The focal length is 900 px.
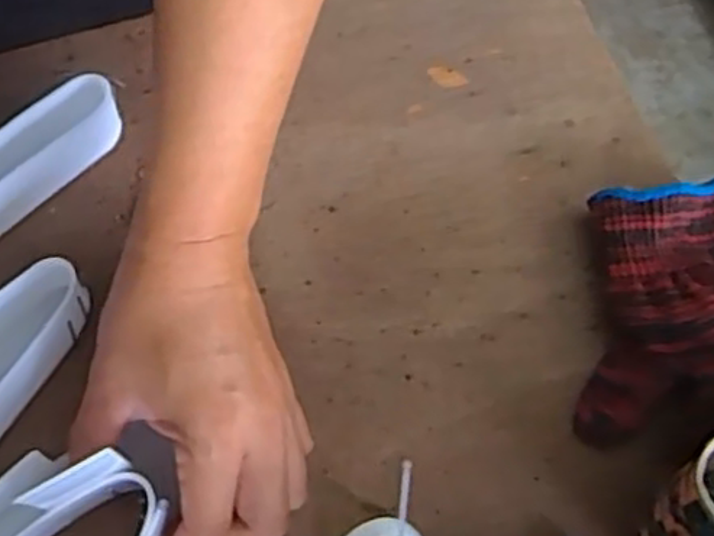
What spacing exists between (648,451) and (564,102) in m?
0.19

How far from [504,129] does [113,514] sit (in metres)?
0.29

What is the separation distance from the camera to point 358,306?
1.500 feet

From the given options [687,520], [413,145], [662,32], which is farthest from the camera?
[662,32]

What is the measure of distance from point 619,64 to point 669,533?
0.28 m

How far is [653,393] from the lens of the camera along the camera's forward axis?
435mm

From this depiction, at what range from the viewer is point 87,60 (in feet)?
1.63

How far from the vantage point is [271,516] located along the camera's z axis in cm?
38.4

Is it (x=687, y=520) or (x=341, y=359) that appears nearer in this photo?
(x=687, y=520)

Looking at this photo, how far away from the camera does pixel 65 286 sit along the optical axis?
40.9cm

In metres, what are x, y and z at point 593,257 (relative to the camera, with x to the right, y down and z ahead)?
(0.122, -0.006, 0.475)

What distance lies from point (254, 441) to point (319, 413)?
0.07 m

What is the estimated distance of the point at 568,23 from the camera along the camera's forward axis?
525 mm

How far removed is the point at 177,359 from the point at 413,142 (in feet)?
0.65

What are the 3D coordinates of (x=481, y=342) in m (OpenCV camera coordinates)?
(0.062, 0.038, 0.458)

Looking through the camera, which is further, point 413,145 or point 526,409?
point 413,145

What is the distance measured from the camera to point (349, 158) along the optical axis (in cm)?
48.6

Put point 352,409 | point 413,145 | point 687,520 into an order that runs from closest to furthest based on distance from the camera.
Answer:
1. point 687,520
2. point 352,409
3. point 413,145

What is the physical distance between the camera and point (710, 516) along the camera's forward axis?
0.35m

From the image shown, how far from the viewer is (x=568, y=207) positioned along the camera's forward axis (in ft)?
1.59

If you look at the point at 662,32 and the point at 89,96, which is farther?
the point at 662,32

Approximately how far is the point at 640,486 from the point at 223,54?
274 mm

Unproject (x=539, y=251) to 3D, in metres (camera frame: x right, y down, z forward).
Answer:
(0.095, -0.009, 0.479)
